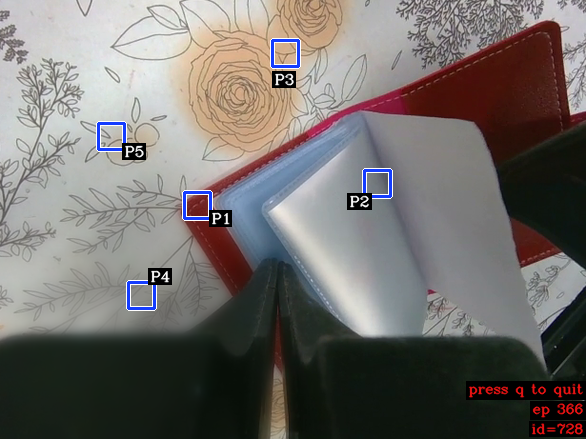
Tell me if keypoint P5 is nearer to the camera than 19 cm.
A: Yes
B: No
A
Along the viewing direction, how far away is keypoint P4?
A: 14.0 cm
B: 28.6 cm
A
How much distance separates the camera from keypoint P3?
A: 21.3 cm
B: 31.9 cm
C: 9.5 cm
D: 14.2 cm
D
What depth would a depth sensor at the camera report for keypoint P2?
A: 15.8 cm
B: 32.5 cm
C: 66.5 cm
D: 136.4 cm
A
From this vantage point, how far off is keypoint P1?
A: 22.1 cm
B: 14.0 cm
B
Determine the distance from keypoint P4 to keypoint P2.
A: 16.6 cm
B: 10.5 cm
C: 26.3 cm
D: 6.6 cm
B
